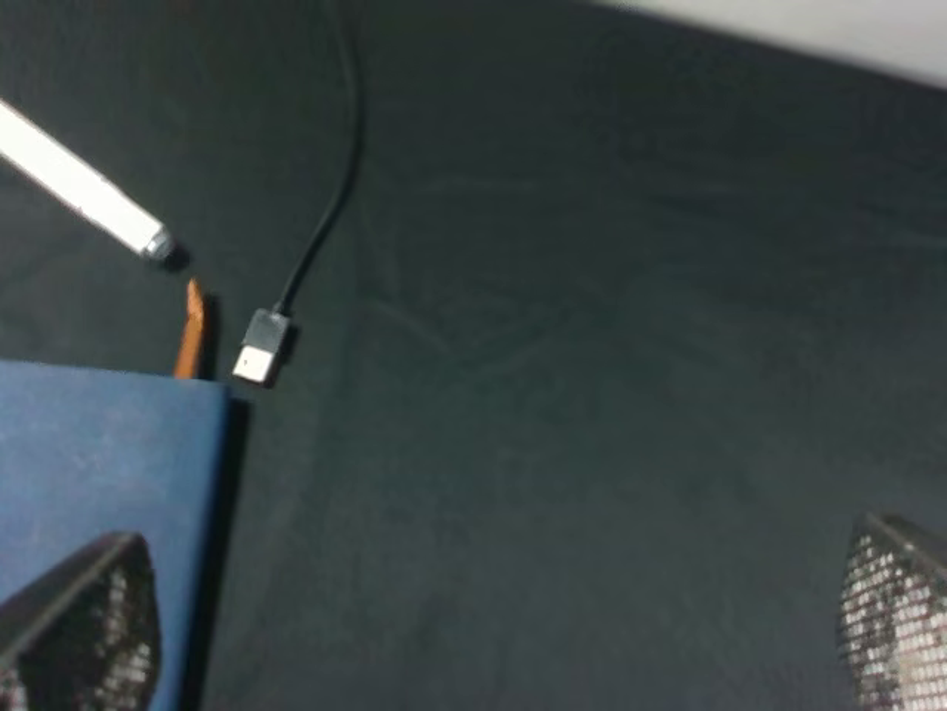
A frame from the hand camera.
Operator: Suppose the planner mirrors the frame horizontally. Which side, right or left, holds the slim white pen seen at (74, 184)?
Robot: right
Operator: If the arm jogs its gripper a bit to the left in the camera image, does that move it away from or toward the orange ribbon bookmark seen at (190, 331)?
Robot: toward
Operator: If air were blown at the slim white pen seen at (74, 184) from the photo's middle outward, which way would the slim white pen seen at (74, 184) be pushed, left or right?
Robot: left
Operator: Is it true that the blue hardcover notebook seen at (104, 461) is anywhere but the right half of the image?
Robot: yes
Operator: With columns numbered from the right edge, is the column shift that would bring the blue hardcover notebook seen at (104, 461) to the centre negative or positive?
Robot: negative
